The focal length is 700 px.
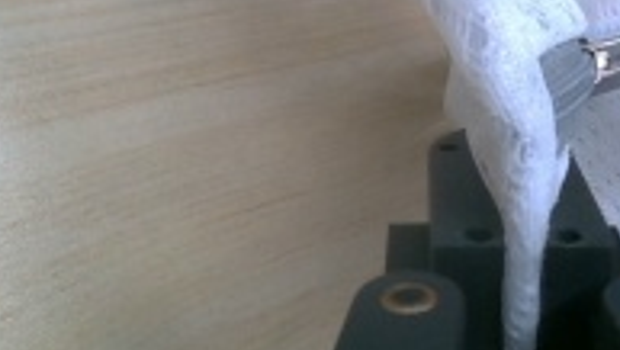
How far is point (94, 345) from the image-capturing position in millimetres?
115

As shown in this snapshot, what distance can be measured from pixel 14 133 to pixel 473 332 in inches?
3.03

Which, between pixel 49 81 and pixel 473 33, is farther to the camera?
pixel 49 81

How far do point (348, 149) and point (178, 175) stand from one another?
4.0cm

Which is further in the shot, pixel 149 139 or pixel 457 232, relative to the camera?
pixel 149 139

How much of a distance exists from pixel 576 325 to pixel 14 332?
7.9 centimetres

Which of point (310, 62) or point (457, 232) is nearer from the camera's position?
point (457, 232)

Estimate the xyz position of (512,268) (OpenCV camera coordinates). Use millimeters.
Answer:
(23, 11, 77)

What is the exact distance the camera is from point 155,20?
133 millimetres

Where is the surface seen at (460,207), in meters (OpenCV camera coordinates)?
(0.019, 0.004, 0.086)

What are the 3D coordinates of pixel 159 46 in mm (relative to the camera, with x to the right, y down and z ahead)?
(-27, -24, 132)

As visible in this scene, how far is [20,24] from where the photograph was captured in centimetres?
11.9

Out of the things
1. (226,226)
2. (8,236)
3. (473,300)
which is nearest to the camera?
(473,300)

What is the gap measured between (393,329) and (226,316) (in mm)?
66

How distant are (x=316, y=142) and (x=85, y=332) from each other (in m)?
0.06

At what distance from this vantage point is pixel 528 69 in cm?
8.5

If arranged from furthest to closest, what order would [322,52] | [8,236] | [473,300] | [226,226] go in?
[322,52]
[226,226]
[8,236]
[473,300]

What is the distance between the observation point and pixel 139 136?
126mm

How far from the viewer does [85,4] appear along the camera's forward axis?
12.6 cm

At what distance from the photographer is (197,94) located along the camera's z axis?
0.441 feet

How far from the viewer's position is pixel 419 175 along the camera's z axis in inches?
6.41

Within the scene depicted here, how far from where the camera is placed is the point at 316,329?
0.453 feet
